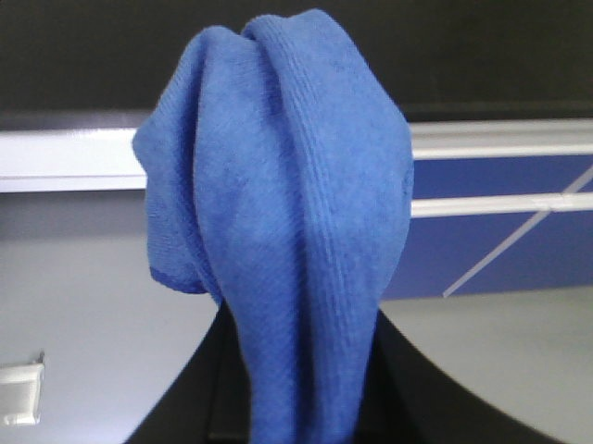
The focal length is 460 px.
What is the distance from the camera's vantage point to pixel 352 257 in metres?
0.09

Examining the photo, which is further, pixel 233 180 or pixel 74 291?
pixel 74 291

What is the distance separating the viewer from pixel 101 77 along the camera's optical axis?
0.41m

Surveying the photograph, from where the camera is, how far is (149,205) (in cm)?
12.9

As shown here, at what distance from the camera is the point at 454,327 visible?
45.08 inches

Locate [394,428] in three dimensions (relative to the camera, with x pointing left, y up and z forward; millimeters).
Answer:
(-16, -36, 74)

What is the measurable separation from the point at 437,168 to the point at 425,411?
535mm

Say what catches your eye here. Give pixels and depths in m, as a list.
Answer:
- grey floor (93, 277): 1.130 m
- small white floor plate (20, 393): 0.986 m

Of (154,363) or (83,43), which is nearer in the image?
(83,43)

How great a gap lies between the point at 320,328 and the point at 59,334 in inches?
45.10

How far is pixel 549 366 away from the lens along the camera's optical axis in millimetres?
1118

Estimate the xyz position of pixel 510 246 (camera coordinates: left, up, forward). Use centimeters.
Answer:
(-38.8, -7.5, 83.8)

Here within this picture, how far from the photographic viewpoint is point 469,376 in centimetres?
108.9

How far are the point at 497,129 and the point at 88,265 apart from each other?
1.00 meters

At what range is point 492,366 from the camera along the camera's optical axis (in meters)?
1.11

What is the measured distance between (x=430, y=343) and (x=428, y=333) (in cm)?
2.5

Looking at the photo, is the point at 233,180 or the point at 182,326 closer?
the point at 233,180

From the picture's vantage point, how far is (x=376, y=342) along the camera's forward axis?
9.0 centimetres
